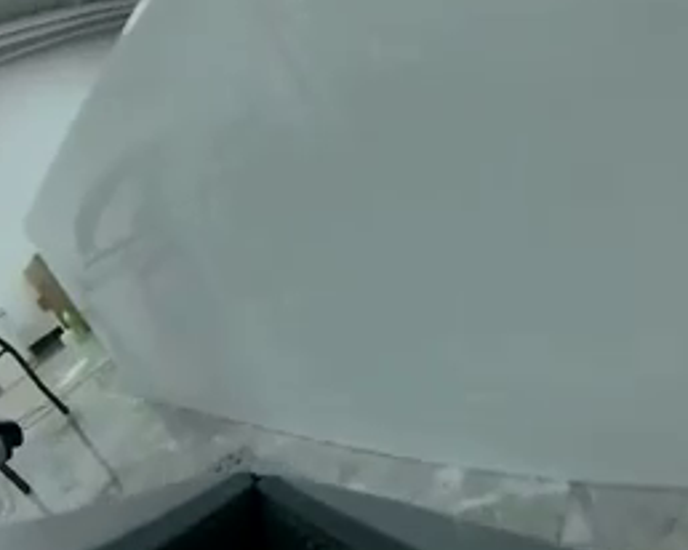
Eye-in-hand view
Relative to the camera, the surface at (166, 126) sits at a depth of 36 centimetres.
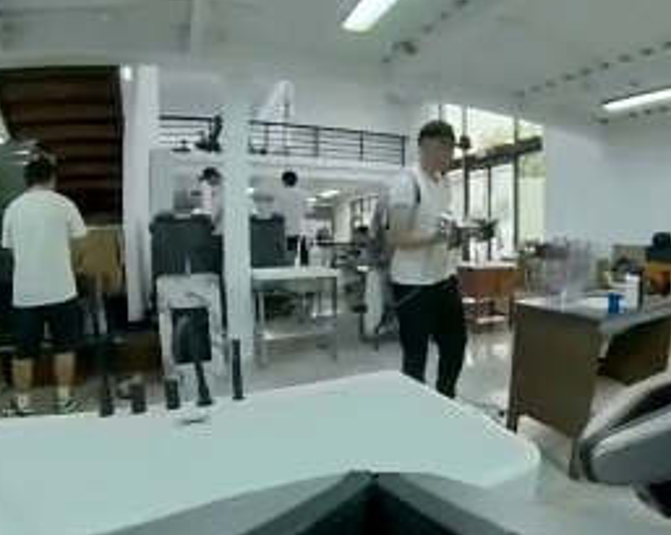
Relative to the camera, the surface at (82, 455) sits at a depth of 84 centimetres.
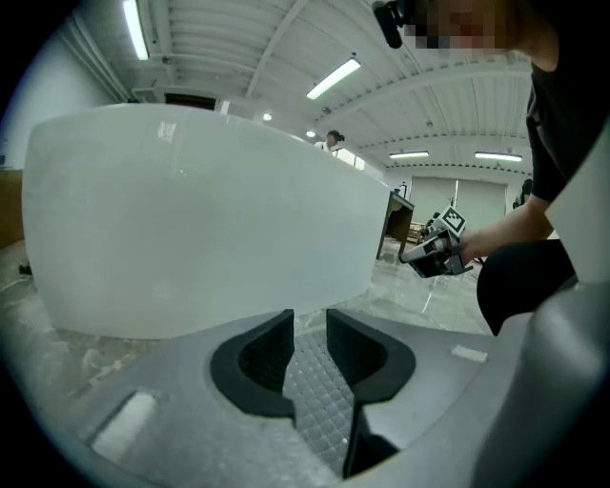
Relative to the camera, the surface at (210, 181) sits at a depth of 25 centimetres.
